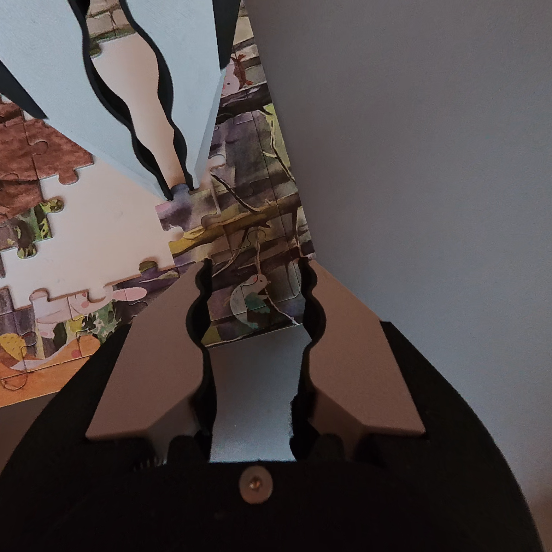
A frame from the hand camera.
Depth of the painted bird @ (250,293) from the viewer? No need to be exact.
157 millimetres
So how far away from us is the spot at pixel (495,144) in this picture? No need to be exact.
170 millimetres
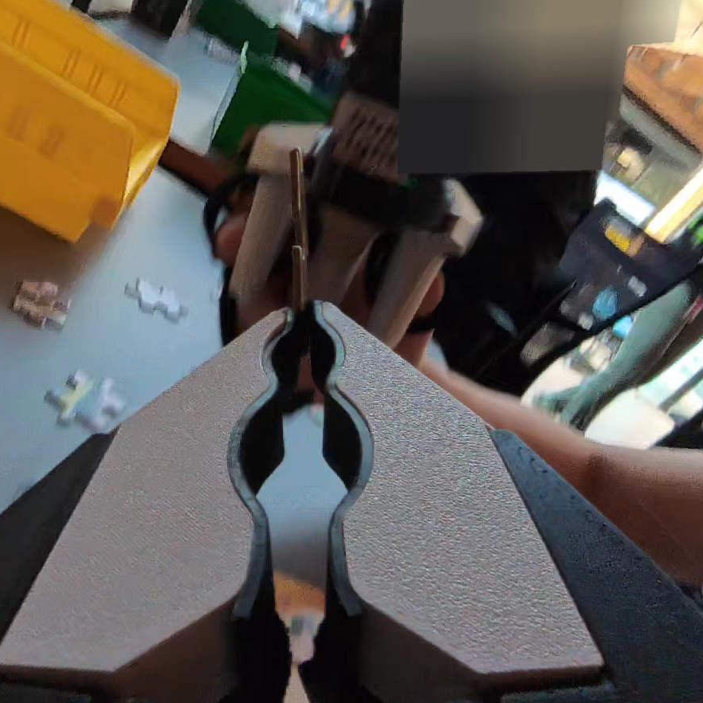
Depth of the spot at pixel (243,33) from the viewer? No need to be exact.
1543 millimetres
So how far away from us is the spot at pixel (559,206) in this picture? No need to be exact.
1080 millimetres
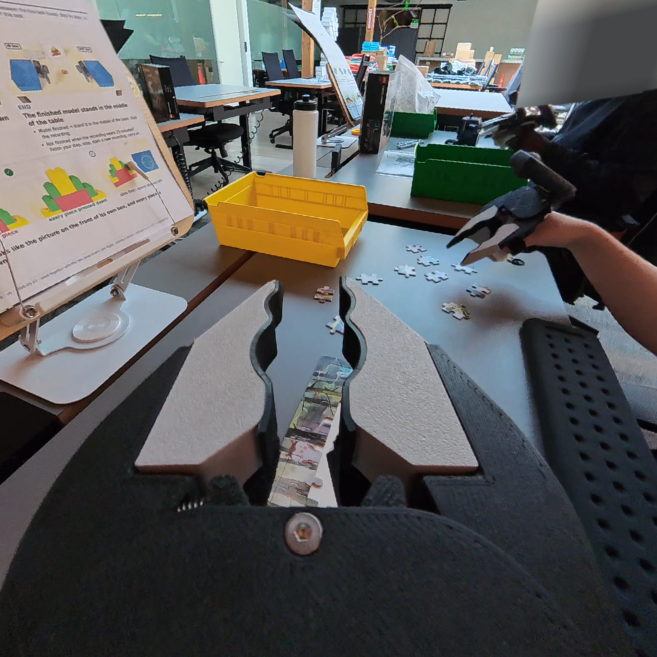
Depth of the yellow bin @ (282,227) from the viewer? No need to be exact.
595 millimetres
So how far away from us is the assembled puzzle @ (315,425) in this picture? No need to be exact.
370 millimetres
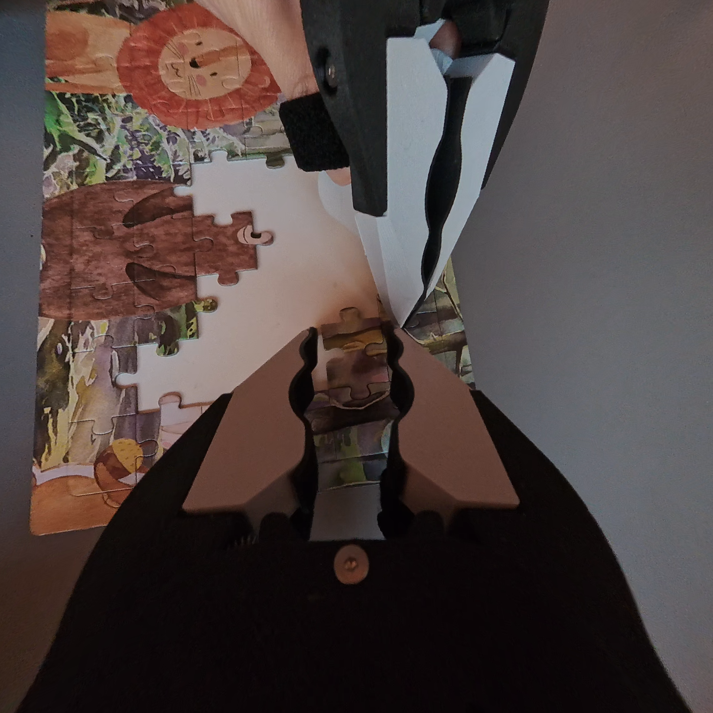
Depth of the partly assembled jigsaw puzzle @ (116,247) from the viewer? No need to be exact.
159 millimetres
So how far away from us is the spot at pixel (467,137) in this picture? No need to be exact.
107 millimetres
